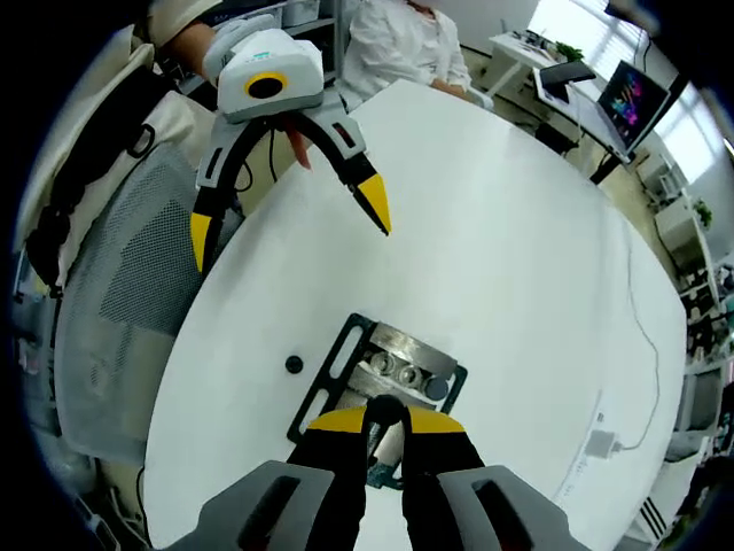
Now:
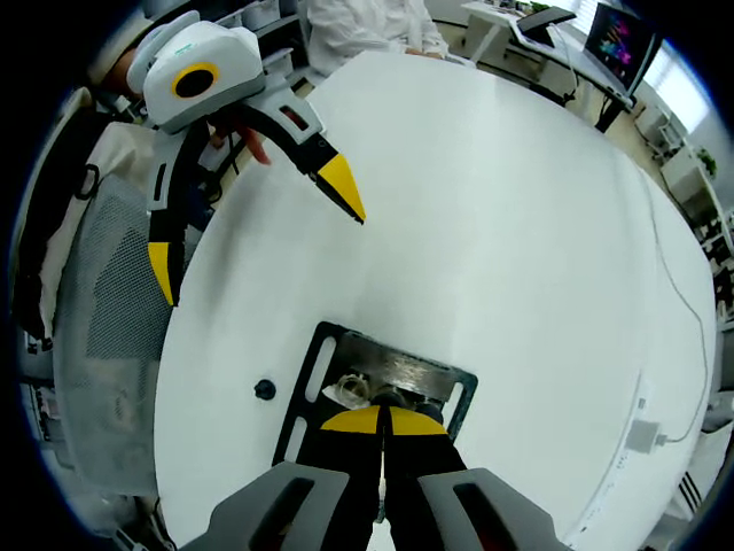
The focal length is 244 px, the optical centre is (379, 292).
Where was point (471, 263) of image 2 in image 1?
[471, 281]
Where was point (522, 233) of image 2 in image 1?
[512, 263]
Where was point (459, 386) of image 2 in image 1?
[453, 375]
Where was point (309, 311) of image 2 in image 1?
[341, 302]
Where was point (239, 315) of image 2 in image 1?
[275, 297]
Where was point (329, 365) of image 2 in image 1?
[355, 347]
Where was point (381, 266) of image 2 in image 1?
[403, 274]
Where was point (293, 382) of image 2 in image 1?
[321, 359]
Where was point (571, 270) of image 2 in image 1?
[548, 296]
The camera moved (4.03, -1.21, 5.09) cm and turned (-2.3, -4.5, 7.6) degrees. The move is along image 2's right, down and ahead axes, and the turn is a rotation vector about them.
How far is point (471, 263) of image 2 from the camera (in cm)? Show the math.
Same point in image 1: (471, 281)
Lens distortion: small
With the camera's turn undone = (471, 281) rotated by (2.3, 4.5, -7.6) degrees = (491, 257)
Parallax in x = 491 - 471 = 20 px
Pixels from centre = 491 - 379 = 112 px
Depth = (focal length * move right - pixels from centre * move ahead) / parallax = (244 * 4.03 - 112 * 5.09) / 20 = (983.32 - 570.08) / 20 = 413.24 / 20 = 20.7 cm
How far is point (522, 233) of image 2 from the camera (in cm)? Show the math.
Same point in image 1: (512, 263)
Lens distortion: too large to triangulate
Depth ≈ 20.6 cm
